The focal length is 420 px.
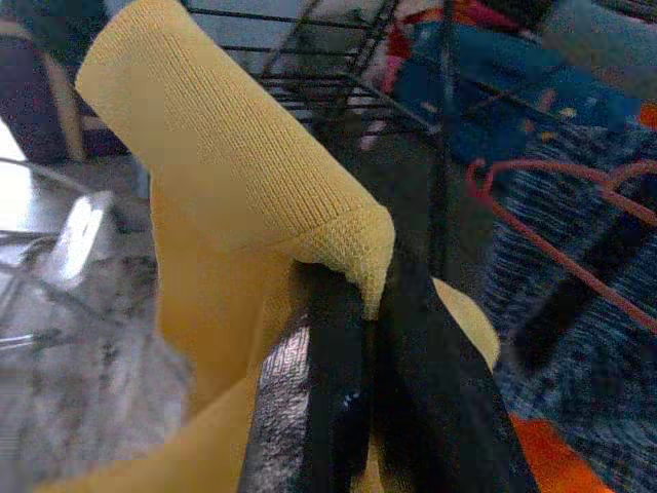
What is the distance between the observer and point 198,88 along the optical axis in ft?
0.258

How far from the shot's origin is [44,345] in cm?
87.2

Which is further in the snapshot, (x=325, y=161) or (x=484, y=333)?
(x=484, y=333)

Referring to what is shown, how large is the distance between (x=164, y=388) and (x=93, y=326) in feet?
0.660

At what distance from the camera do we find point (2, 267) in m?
0.759

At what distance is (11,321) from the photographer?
0.896 m

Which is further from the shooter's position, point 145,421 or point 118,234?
point 118,234

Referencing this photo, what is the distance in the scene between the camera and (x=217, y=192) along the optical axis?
7.9cm

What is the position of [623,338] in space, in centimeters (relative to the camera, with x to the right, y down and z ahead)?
(26.2, 8.2, 37.2)

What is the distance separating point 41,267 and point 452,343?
1.211 metres

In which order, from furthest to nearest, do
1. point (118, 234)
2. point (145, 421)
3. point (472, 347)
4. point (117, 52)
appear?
point (118, 234)
point (145, 421)
point (117, 52)
point (472, 347)

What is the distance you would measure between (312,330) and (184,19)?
7.1 centimetres

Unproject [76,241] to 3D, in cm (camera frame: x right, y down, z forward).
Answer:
(-54.3, -1.1, 88.0)

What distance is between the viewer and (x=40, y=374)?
0.835 metres

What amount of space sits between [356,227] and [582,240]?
1.344 ft

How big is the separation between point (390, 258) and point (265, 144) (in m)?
0.029

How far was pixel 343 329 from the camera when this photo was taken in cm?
6.1

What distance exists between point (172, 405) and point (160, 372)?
81mm

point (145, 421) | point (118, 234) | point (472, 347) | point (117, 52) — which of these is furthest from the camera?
point (118, 234)

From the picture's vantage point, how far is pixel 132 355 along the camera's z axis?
899 mm

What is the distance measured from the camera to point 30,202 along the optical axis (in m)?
1.185

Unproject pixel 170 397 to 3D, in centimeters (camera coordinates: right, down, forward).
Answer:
(-33.0, 30.9, 85.0)
